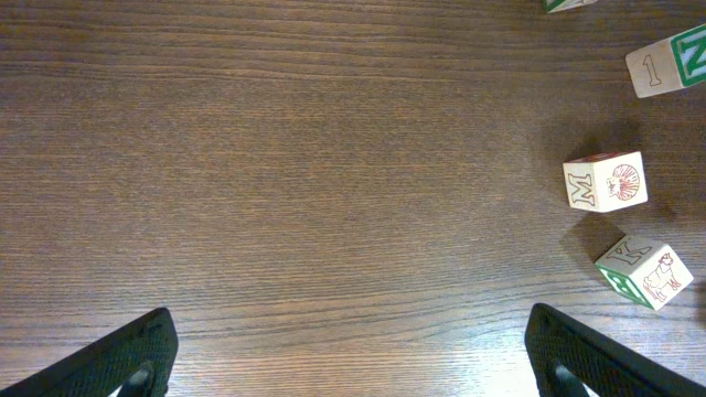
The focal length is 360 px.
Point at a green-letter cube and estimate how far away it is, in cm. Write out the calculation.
Location: (667, 61)
Opposite edges: (664, 39), (680, 88)
Size in the image = √((680 - 664)² + (88 - 39)²) = 52 px
Real size ≈ 3.0 cm
Depth = focal length × real size / size in the image = 360 × 3.0 / 52 = 20.8 cm
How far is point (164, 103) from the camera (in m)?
0.216
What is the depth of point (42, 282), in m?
0.220
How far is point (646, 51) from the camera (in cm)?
21.6
